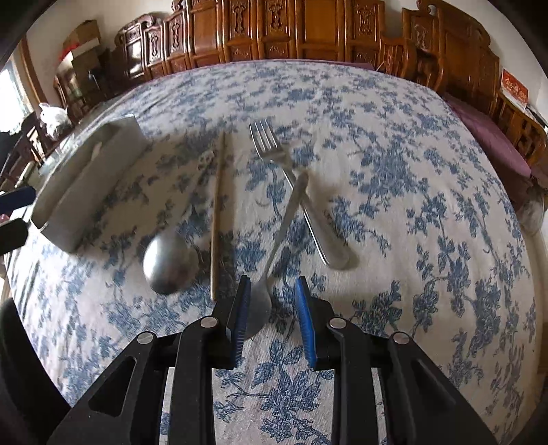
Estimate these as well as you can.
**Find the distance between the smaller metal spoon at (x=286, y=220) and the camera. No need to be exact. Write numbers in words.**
seventeen centimetres

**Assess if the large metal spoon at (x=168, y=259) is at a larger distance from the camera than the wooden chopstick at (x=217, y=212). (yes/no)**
no

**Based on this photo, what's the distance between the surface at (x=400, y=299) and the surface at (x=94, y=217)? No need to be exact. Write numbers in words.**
thirty-three centimetres

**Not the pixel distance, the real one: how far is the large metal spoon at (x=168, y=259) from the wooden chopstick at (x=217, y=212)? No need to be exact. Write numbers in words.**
six centimetres

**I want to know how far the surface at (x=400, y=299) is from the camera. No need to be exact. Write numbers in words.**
twelve centimetres

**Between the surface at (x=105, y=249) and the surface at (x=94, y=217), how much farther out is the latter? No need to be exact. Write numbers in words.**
three centimetres

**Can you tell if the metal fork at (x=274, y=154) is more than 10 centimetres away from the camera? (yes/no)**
yes

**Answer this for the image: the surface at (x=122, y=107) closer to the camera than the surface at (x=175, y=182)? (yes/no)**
no

